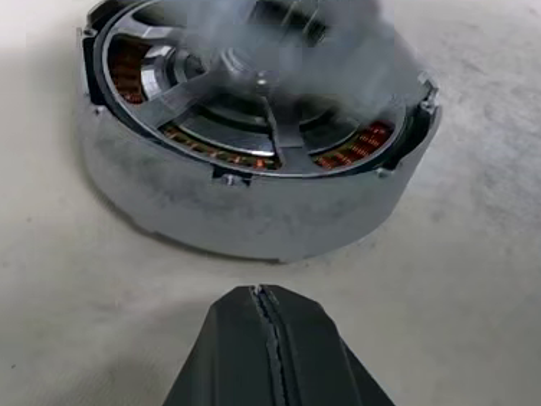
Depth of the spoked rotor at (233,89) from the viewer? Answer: 14.6 cm
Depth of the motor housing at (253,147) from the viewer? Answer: 13.3 cm
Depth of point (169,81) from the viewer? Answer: 14.3 cm
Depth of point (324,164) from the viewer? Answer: 13.3 cm
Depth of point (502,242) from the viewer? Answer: 16.2 cm
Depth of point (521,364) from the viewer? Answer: 13.2 cm
